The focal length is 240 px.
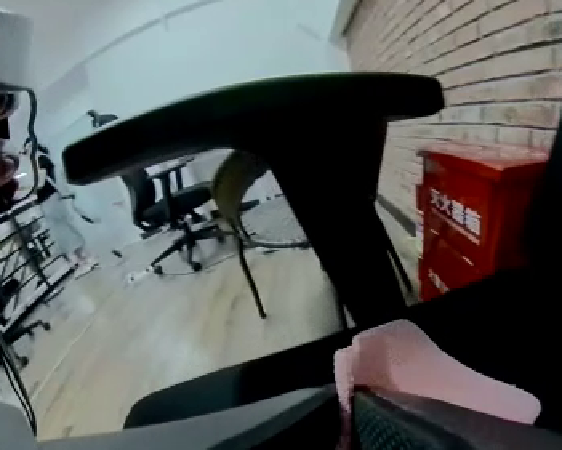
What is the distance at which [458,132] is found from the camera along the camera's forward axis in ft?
2.29

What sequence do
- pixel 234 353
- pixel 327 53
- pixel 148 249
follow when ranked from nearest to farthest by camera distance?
pixel 234 353
pixel 327 53
pixel 148 249

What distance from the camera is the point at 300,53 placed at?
230.4 centimetres

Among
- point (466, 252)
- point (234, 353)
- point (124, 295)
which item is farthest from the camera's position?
point (124, 295)

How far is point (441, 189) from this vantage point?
532mm

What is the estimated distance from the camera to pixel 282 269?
1369 mm

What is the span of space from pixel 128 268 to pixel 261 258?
65.12 inches

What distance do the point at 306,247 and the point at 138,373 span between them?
3.713ft

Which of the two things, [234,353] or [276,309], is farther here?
[276,309]

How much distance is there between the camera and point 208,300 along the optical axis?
4.315 ft

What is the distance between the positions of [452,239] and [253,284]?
738 mm

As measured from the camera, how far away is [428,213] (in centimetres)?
64.3

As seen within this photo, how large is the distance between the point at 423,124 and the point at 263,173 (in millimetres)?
869

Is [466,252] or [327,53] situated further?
[327,53]

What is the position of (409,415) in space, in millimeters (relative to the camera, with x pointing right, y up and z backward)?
(40, -64, -58)

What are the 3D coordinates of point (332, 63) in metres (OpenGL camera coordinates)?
(0.440, 1.660, -2.243)

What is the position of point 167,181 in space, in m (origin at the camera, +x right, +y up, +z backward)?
(-0.782, 0.302, -1.676)

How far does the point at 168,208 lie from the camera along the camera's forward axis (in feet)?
5.58

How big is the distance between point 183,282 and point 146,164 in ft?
5.33

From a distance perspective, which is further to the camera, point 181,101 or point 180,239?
point 180,239

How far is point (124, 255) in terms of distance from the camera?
2.92 metres

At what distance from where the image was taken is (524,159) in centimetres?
29.7

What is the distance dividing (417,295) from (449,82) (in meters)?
0.84
